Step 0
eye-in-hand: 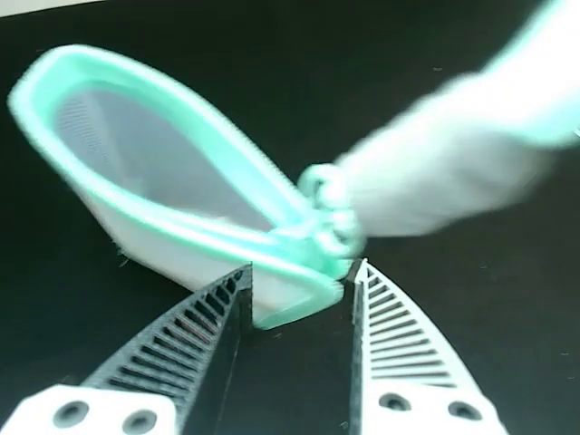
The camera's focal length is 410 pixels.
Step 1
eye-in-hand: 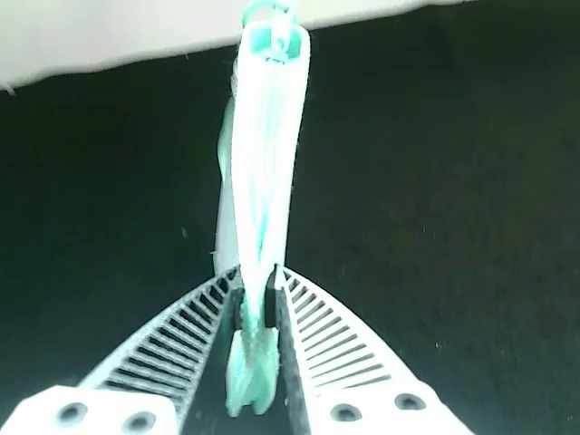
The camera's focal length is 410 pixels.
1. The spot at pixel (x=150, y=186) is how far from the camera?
I'd say 0.344 meters.
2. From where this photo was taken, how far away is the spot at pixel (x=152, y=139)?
The camera is 0.358 meters from the spot at pixel (x=152, y=139).
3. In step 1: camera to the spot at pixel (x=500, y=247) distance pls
I'd say 0.346 meters.
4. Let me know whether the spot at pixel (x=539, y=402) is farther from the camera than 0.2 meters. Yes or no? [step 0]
Yes.
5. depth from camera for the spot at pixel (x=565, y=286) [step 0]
Estimated at 0.373 meters.
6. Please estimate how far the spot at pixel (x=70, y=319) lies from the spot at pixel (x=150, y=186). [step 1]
0.117 meters
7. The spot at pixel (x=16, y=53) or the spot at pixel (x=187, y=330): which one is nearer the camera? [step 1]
The spot at pixel (x=187, y=330) is closer to the camera.
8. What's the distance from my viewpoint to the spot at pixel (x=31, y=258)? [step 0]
Looks like 0.276 meters.
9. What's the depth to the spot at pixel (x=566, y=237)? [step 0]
0.385 meters, roughly.
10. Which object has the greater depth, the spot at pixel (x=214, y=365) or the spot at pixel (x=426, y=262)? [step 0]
The spot at pixel (x=426, y=262), by depth.
